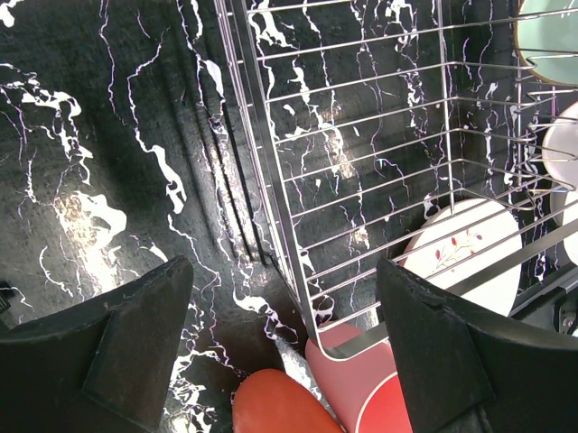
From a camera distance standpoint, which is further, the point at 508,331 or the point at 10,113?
the point at 10,113

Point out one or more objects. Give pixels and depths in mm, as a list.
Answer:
- salmon-pink cup [361, 388]: 256 mm

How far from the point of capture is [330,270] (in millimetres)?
324

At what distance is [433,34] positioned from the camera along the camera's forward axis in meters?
0.335

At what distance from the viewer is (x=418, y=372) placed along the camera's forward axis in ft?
0.342

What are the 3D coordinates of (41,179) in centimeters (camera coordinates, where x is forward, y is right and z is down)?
(22.7, -16.3, -2.7)

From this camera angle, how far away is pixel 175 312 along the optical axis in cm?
12.7

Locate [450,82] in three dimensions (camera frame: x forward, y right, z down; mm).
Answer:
(356, 163, -140)

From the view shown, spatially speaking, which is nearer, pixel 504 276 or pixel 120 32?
pixel 120 32

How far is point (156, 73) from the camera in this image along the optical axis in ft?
0.798

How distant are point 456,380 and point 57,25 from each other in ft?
0.903

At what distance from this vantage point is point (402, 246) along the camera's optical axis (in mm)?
375

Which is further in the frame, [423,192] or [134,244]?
[423,192]

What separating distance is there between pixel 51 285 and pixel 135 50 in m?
0.172

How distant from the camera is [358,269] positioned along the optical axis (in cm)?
35.7

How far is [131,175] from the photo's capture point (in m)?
0.250

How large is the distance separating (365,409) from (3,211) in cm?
31.2

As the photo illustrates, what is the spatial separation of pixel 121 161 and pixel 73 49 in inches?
2.91
